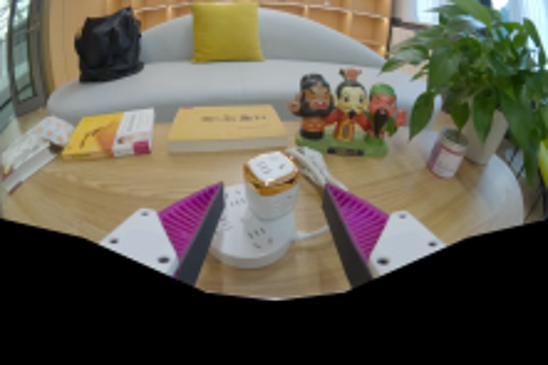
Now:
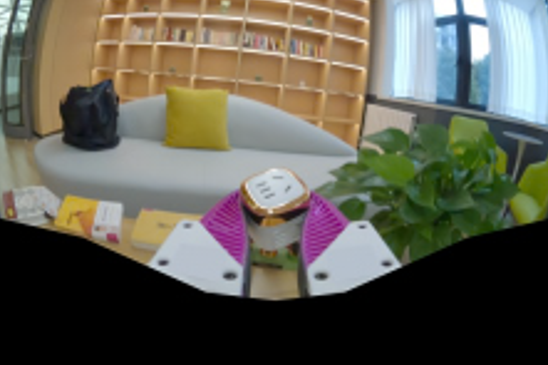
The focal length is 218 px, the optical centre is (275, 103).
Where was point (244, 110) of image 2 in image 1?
[275, 21]
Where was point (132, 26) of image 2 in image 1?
out of view
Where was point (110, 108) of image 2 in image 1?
[131, 30]
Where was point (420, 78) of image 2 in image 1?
hidden
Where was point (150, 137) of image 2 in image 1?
[176, 59]
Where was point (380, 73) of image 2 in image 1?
out of view
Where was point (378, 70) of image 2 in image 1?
out of view
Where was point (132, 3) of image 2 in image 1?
out of view
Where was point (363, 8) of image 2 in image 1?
out of view
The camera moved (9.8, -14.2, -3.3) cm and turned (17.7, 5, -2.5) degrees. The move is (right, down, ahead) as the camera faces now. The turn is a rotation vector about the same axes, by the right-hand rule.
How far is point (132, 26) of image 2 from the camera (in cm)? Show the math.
In image 1: out of view, so can't triangulate
Estimated depth ≈ 236.6 cm
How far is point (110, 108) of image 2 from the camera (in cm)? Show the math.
In image 1: (131, 30)
Lens distortion: too large to triangulate
Estimated depth ≈ 88.1 cm
